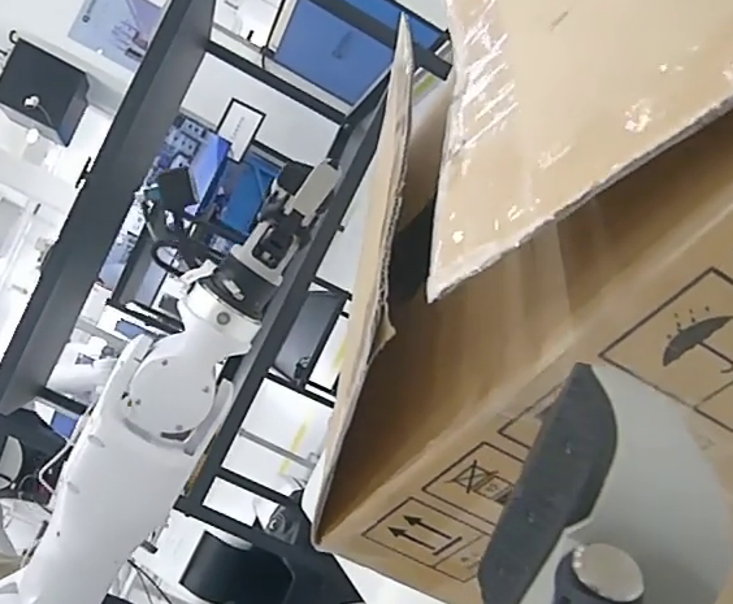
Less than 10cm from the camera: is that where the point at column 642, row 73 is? No.
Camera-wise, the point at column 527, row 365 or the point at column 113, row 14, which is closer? The point at column 527, row 365.
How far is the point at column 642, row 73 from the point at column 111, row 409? 50.9cm.
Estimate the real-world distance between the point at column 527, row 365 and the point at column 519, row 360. 0.4cm.
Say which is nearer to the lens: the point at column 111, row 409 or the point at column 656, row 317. The point at column 656, row 317.
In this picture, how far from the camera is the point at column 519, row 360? 18.5cm.
